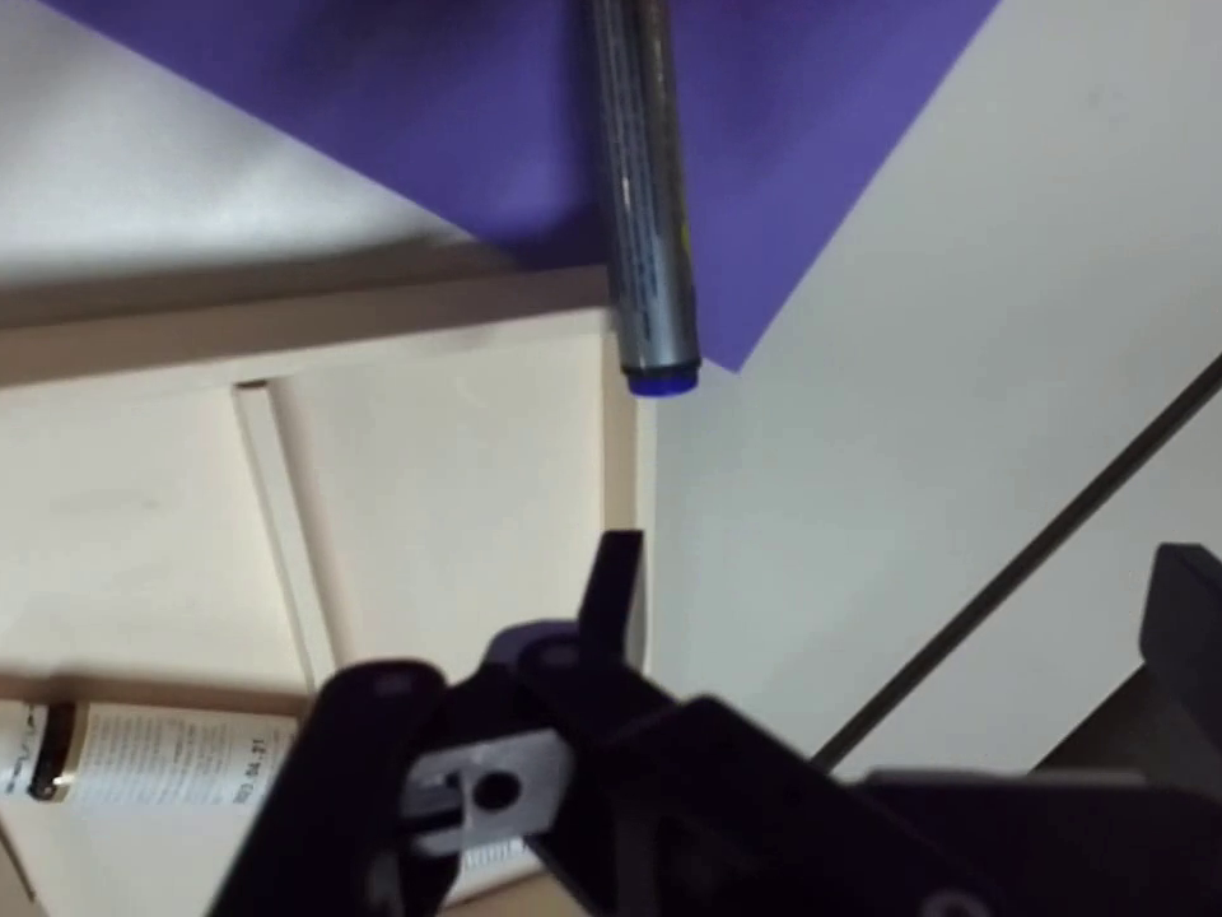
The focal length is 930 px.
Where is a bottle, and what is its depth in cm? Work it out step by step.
Position in the image: (56, 753)
Opposite edges: (124, 803), (126, 705)
Size in pixels = sqrt((126 - 124)**2 + (803 - 705)**2) = 98 px
Physical size ~ 2.4 cm
Distance = focal length * physical size / size in pixels = 930 * 2.4 / 98 = 22.8 cm
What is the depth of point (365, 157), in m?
0.20
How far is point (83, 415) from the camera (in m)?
0.20
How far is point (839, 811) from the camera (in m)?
0.08
